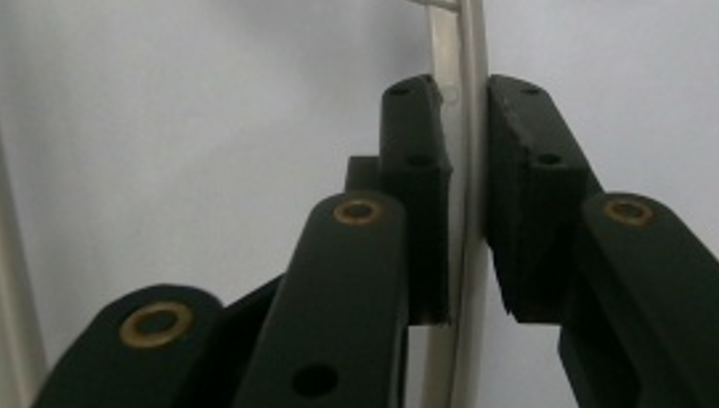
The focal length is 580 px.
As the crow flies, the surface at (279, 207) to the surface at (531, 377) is 7 cm.
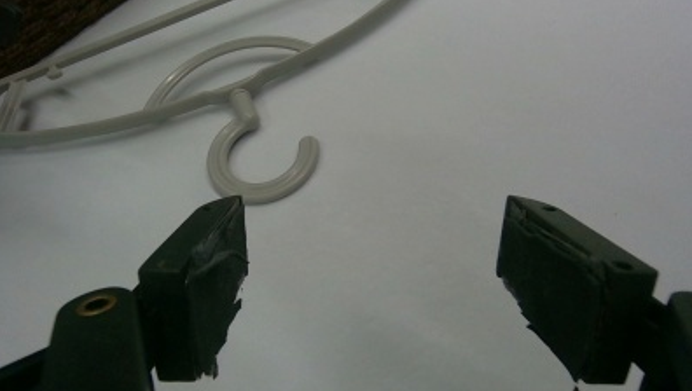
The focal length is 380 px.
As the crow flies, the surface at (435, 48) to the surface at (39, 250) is 27 cm.
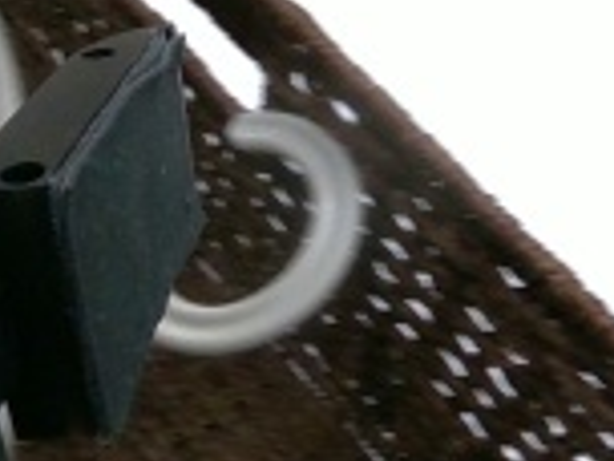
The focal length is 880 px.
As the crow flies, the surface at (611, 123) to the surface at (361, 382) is 19 cm.
